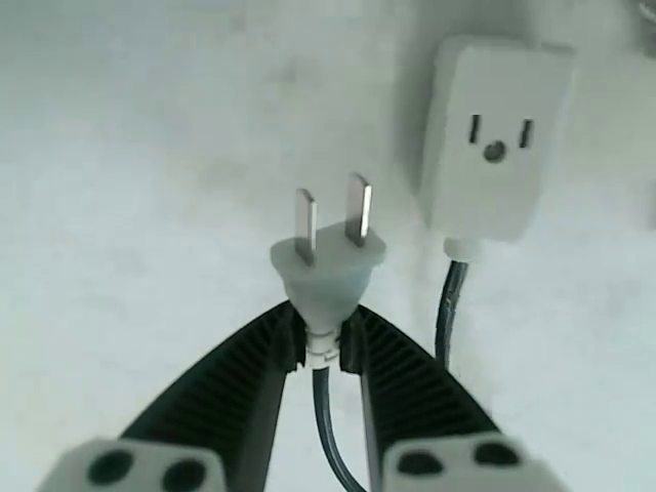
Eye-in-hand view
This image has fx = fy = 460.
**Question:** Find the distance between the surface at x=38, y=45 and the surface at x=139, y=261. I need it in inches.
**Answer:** ~2.5in

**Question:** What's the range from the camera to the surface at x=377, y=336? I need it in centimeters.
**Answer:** 11.2cm or so.

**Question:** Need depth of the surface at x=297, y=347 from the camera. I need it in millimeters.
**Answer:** I'd estimate 122mm.

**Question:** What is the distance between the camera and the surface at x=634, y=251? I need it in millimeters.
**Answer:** Estimated at 164mm.

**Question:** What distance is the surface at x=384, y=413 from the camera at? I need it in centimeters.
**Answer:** The depth is 8.8cm.

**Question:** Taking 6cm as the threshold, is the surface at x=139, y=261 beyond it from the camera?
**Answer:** yes

